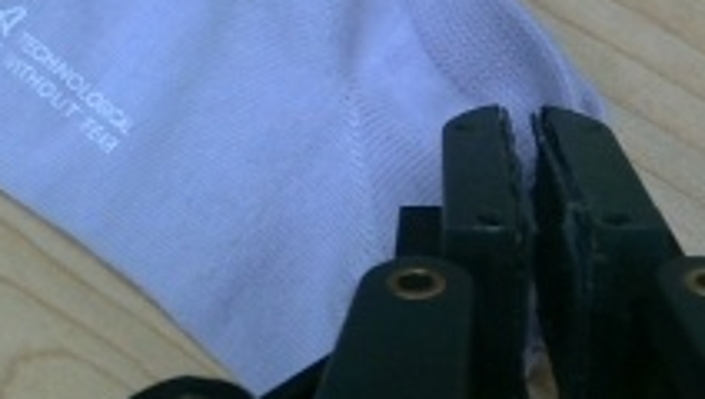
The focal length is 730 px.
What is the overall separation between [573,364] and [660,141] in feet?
0.167

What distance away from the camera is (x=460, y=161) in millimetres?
86

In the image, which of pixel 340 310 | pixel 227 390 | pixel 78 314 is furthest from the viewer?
pixel 78 314

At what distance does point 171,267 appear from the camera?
0.121 metres

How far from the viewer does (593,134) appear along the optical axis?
3.41 inches

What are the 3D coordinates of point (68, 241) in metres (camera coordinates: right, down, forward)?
(-0.046, 0.006, 0.128)

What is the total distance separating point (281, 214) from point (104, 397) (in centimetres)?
4.3

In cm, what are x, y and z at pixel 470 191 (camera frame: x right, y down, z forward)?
(1.3, -0.1, 8.1)

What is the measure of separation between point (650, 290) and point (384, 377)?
0.028 metres

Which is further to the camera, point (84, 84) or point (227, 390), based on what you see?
point (84, 84)

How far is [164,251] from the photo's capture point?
0.122 metres

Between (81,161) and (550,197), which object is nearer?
(550,197)

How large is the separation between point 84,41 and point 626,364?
0.356ft

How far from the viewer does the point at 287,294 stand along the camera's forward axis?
0.095 metres

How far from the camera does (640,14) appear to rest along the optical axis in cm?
11.9

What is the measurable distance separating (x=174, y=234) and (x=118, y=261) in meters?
0.013

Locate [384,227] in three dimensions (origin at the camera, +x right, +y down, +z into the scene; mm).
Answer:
(4, 3, 94)

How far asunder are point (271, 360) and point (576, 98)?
2.08 inches

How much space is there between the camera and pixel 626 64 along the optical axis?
0.381 ft

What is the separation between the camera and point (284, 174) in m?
0.099

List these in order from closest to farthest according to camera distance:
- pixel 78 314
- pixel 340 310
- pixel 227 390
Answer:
pixel 227 390, pixel 340 310, pixel 78 314

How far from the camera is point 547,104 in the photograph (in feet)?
0.308

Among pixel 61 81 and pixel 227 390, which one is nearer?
pixel 227 390
